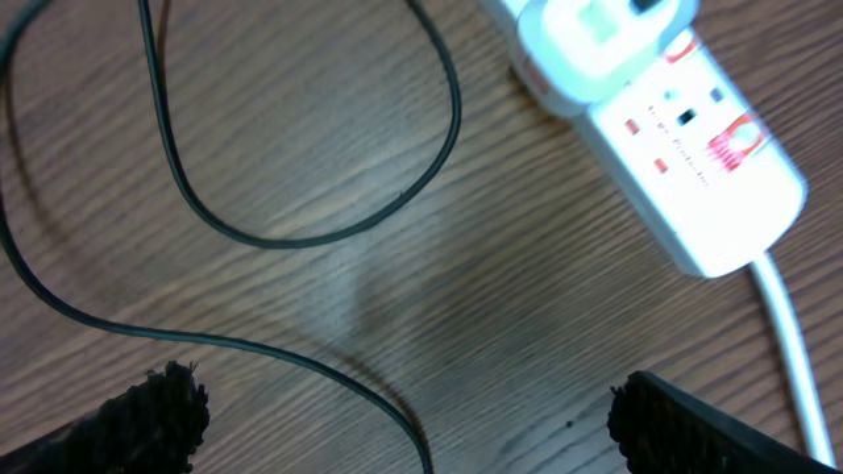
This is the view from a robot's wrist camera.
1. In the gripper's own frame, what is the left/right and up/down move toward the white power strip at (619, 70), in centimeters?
7.9 right and 6.1 up
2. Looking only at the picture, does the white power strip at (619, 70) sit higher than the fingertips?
yes
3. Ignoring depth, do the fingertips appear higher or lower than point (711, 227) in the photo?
lower
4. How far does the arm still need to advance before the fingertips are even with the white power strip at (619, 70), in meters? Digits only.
0.107
